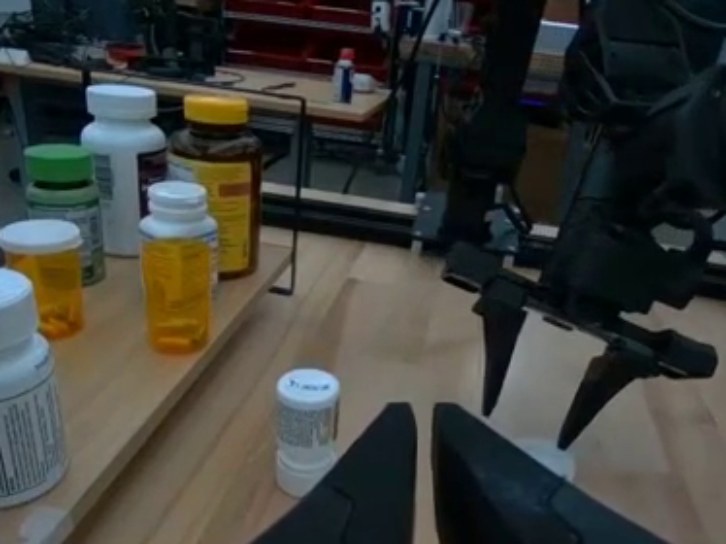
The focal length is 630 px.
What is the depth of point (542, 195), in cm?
267.8
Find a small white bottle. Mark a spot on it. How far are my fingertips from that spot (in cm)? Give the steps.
Where the fingertips would meet: at (433, 438), depth ~ 11.0 cm
Small white bottle: at (123, 138), depth ~ 48.2 cm
Ahead = object depth - fingertip depth = 48.2 - 11.0 = 37.2 cm
Right of the fingertips ~ -20.4 cm
Down from the fingertips ~ -16.5 cm
Total distance = sqrt(ahead**2 + right**2 + down**2) = sqrt(37.2**2 + (-20.4)**2 + (-16.5)**2) = 45.5 cm
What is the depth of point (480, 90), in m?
0.643
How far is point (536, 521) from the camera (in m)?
0.066
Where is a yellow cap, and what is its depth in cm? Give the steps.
Location: (208, 109)
Edge pixels: (185, 109), (247, 109)
Apparent size = 247 - 185 = 62 px
Physical size ~ 4.5 cm
Depth = focal length * physical size / apparent size = 630 * 4.5 / 62 = 45.7 cm
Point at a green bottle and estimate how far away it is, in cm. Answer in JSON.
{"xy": [63, 193], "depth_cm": 43.4}
